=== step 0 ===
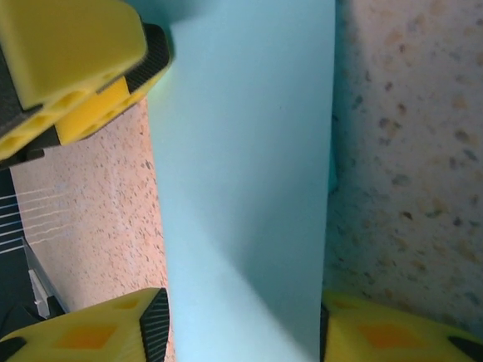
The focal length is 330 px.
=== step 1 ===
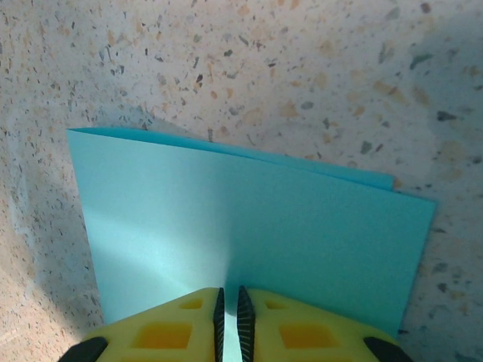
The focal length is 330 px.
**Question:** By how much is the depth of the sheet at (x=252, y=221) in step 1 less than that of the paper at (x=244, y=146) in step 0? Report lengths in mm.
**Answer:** 25

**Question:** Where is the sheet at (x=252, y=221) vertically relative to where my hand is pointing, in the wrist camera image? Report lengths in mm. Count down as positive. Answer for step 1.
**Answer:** -28

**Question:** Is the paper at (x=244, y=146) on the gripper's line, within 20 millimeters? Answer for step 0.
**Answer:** no

